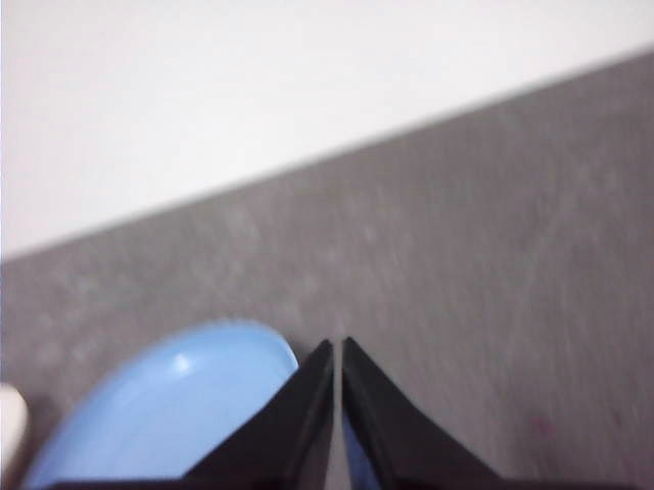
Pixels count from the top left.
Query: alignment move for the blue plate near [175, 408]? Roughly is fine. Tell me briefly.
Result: Slide 5 inches left and 7 inches down.
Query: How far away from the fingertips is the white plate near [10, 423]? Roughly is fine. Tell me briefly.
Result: It measures 16 inches.
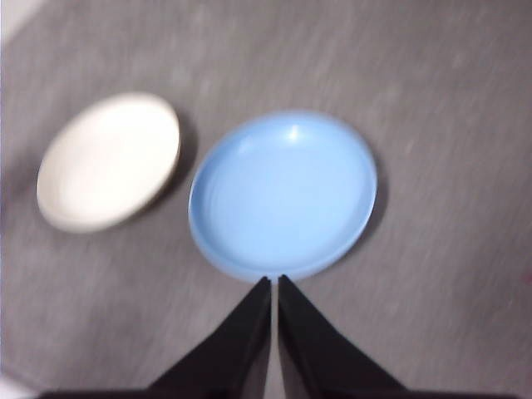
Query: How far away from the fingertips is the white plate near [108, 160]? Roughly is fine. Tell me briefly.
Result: It measures 17 inches.
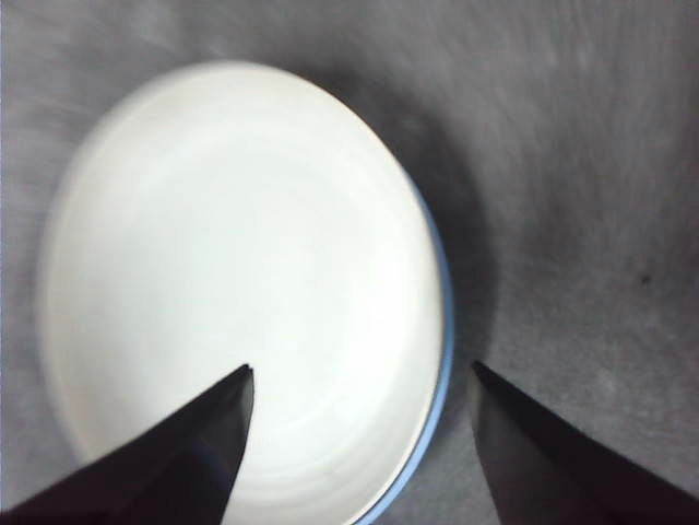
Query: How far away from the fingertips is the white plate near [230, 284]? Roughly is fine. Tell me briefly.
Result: It measures 5 inches.
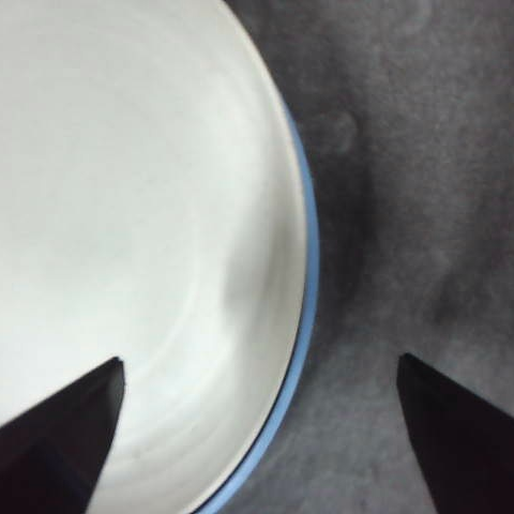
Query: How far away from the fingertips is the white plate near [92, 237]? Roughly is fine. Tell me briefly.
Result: It measures 3 inches.
